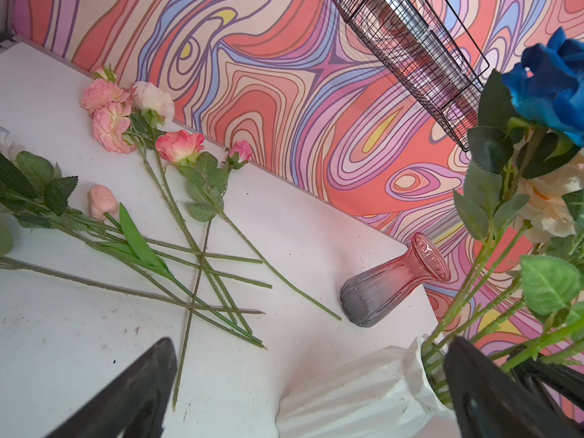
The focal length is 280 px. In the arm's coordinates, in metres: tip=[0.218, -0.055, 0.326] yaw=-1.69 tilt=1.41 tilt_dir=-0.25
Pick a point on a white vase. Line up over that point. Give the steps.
White vase: at (372, 401)
Going straight down, the gripper lands: below the image
Error right in the image ≈ 0.200 m
Error up in the image ≈ 0.058 m
Image right, in the arm's axes = (cos(yaw), sin(yaw)) = (cos(-1.69), sin(-1.69)) = (-0.119, -0.993)
Image up, in the arm's axes = (-sin(yaw), cos(yaw)) = (0.993, -0.119)
Move = error right × image right + error up × image up = 0.200 × (-0.119, -0.993) + 0.058 × (0.993, -0.119) = (0.034, -0.206) m
Goal = tip + move = (0.218, -0.055) + (0.034, -0.206) = (0.252, -0.261) m
Distance to move = √(0.034² + (-0.206)²) = 0.209 m
Lined up before moving (within 0.02 m)? 0.209 ≥ 0.02, so no
